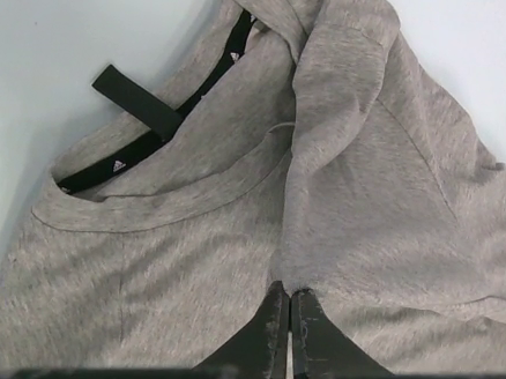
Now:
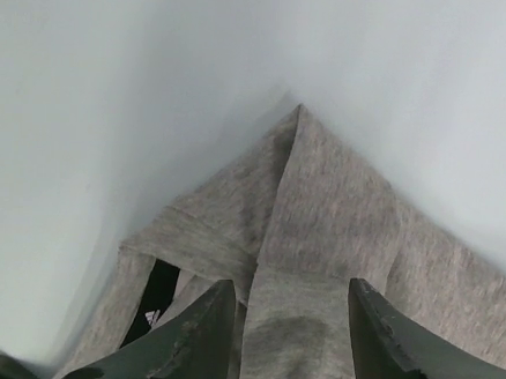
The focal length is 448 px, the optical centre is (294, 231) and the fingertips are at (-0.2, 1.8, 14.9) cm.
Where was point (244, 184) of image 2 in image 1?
out of view
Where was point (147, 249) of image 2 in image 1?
[243, 1]
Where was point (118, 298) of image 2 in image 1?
[212, 36]
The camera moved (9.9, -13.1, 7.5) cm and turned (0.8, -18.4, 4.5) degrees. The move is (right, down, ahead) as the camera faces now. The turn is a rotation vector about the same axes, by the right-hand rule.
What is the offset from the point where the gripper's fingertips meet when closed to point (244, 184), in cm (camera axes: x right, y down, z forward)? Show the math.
In image 1: out of view, so can't triangulate
Estimated depth ≈ 17.6 cm
Right of the camera = (x - centre x) * depth / focal length = (244 - 294) * 17.6 / 448 = -2.0 cm
Down from the camera = (y - centre y) * depth / focal length = (184 - 231) * 17.6 / 448 = -1.8 cm
From the fingertips = (right, down, depth) - fingertips = (-2.0, -1.8, 17.6) - (-0.2, 1.8, 14.9) = (-1.8, -3.6, 2.7) cm
Between the fingers? no
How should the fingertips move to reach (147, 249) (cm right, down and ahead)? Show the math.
In image 1: (243, 1)
Lens distortion: small
Without the rotation = (243, 1) rotated by (-0.8, 18.4, -4.5) degrees = (370, 6)
Shift in y = 6 - 249 = -243 px
Pixels from centre = 6 - 231 = -225 px
Depth = (focal length * move down - pixels from centre * move ahead) / shift = (448 * (-13.1) - (-225) * 7.5) / (-243) = (-5868.8 - (-1687.5)) / (-243) = -4181.3 / (-243) = 17.2 cm
Right of the camera = (x - centre x) * depth / focal length = (147 - 294) * 17.2 / 448 = -5.6 cm
Down from the camera = (y - centre y) * depth / focal length = (249 - 231) * 17.2 / 448 = 0.7 cm
From the fingertips = (right, down, depth) - fingertips = (-5.6, 0.7, 17.2) - (-0.2, 1.8, 14.9) = (-5.4, -1.1, 2.3) cm
Between the fingers? no
